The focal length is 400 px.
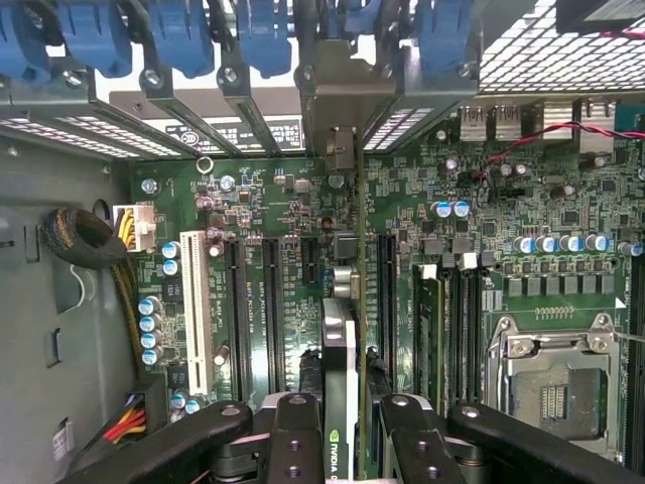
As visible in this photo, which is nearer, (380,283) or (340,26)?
(340,26)

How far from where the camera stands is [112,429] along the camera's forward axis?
178mm

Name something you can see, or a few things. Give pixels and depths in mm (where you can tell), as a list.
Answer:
- processor socket [560,383]: 223 mm
- motherboard [484,191]: 214 mm
- gpu [340,343]

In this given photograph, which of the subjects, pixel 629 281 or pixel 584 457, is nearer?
pixel 584 457

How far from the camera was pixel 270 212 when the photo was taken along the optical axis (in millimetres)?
214

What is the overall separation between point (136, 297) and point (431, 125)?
0.17 m

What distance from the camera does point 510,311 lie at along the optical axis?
0.724 ft

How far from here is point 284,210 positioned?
214 mm

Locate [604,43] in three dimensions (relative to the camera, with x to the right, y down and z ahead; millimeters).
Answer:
(89, -64, 124)

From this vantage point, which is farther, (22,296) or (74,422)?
(74,422)

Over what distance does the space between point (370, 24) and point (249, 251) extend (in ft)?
0.47

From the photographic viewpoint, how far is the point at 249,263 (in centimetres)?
21.6

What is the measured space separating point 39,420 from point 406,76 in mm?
176

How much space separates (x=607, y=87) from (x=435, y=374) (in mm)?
160

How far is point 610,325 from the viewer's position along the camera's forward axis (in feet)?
0.73

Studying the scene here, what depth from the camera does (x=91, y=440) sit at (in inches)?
7.08

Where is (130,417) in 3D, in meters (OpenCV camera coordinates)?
(-0.092, 0.083, 0.189)

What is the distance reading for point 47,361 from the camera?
15.5 centimetres
